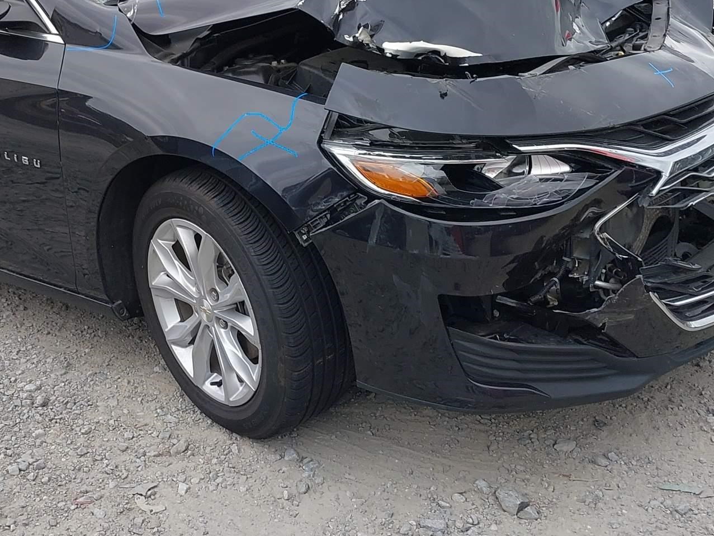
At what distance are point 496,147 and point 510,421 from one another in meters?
1.00

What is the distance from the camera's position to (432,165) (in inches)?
109

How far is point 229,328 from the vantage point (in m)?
3.24

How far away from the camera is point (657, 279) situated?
3.08m

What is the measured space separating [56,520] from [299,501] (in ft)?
2.23

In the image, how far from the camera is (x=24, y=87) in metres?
3.40

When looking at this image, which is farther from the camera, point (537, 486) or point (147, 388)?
point (147, 388)

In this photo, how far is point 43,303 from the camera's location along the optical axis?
4.39m

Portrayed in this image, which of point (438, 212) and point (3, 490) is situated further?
point (3, 490)

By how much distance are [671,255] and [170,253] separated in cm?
143

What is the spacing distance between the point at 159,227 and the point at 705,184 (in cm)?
154

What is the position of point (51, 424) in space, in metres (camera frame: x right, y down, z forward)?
(-0.99, 0.51, 3.55)

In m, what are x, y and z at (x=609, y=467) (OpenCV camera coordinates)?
(0.69, 0.54, 3.18)

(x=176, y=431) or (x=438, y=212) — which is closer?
(x=438, y=212)

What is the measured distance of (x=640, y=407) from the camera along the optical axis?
135 inches

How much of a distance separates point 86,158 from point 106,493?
0.99 m

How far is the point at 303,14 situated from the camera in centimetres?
303

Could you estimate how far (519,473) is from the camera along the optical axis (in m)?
3.19

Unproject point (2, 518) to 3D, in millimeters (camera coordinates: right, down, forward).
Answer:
(-1000, 708, 3105)

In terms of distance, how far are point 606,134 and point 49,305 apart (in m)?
2.43

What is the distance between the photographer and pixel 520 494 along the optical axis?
3.09 m
